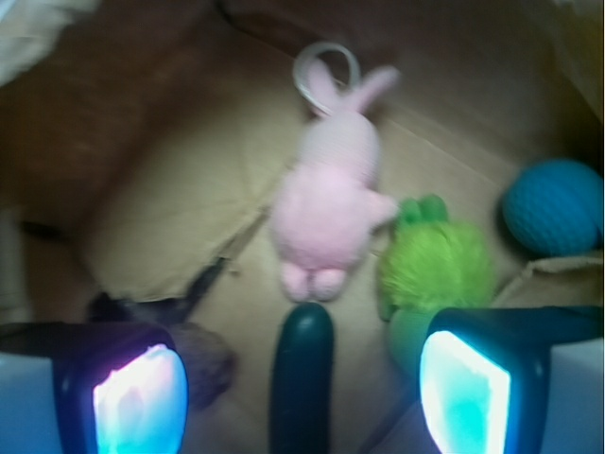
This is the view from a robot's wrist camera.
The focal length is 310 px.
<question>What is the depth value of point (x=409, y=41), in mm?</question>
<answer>Its depth is about 135 mm.</answer>
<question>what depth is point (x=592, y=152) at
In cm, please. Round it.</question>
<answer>12 cm or so.</answer>
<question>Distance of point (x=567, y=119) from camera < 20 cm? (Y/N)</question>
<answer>Y</answer>
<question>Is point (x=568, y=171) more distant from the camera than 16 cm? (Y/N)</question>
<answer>N</answer>
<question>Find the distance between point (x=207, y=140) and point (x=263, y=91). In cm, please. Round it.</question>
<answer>Looks like 4 cm.</answer>
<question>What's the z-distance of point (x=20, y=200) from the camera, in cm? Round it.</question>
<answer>Approximately 14 cm.</answer>
